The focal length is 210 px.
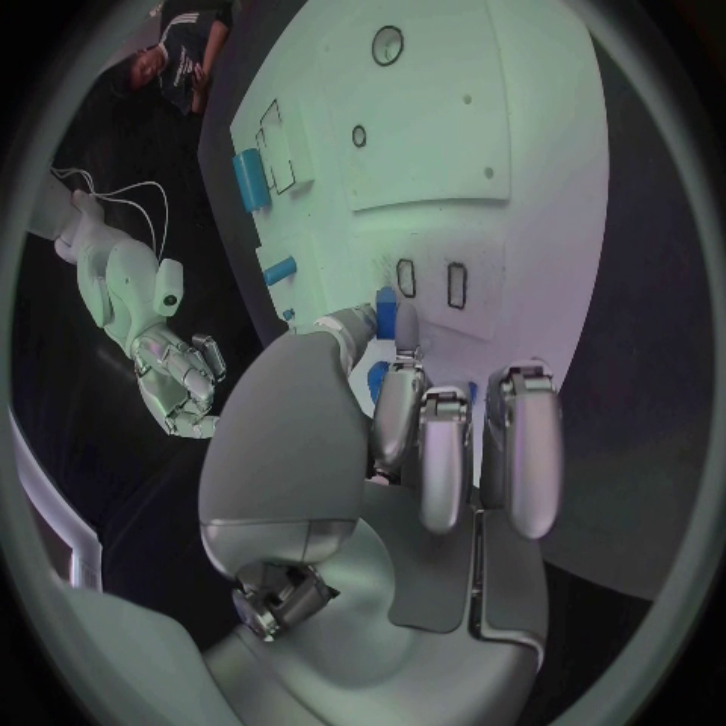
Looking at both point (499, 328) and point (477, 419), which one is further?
point (477, 419)

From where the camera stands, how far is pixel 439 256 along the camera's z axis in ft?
0.402

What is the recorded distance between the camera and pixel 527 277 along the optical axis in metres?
0.093

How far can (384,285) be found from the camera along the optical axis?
0.542 feet

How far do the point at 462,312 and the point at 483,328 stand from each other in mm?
17

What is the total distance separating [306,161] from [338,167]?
0.037 m

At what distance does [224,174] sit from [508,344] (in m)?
0.490

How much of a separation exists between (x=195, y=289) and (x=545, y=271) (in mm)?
1019

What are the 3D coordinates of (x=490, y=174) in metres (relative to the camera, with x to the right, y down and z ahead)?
(0.063, -0.077, 0.076)

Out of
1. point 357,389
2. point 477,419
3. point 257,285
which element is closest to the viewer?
point 477,419

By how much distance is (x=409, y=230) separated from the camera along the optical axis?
128mm

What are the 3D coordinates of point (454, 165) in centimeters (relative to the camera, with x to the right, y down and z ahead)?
(4.7, -8.5, 8.5)

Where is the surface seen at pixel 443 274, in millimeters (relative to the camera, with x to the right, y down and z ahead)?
(51, -47, 126)

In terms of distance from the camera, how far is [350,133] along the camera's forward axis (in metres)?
0.110

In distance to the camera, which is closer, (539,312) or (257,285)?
(539,312)

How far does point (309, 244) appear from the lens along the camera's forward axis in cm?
20.2

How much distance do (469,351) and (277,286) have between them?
10.70 inches

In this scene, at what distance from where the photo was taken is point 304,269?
0.744 feet

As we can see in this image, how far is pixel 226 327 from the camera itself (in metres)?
0.797

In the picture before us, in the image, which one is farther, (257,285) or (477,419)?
(257,285)

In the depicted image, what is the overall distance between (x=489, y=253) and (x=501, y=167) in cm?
4.0

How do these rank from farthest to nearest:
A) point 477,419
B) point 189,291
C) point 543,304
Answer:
point 189,291
point 477,419
point 543,304

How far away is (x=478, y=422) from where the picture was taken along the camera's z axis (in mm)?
173
